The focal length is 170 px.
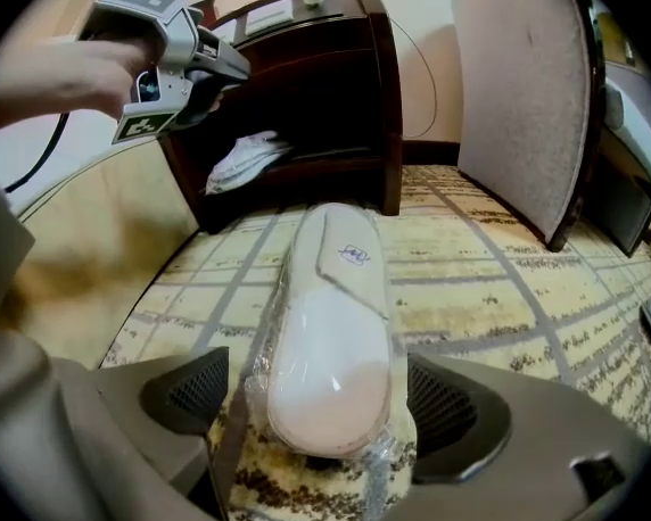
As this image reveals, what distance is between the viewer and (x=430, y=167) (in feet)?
2.12

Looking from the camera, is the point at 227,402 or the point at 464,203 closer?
the point at 227,402

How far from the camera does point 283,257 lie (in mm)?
290

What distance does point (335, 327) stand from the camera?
0.13 m

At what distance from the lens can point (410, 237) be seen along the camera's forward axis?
290 millimetres

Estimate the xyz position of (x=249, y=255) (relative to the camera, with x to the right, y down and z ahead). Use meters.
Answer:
(-0.145, -0.011, 0.313)

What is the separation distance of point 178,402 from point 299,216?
0.40 m

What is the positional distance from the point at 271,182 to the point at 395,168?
25.1 cm

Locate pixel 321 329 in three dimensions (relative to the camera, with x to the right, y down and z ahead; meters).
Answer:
(-0.003, 0.054, 0.128)

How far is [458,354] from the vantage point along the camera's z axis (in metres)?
0.14

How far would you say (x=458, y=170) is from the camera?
1.987 feet

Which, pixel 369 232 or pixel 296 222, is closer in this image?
pixel 369 232

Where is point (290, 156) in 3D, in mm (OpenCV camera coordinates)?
(-92, -285, 427)

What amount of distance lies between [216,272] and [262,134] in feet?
1.08

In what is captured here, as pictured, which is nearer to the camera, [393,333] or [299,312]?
[299,312]

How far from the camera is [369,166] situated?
0.30m

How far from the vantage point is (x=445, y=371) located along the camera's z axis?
0.05 m

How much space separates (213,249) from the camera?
0.36m

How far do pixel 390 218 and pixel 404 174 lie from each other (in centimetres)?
36.9

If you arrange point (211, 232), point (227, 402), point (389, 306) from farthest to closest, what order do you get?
point (211, 232)
point (389, 306)
point (227, 402)

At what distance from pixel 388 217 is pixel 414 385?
0.33m

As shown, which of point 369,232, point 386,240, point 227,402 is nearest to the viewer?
point 227,402

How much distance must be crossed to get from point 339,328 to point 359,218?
0.17 metres
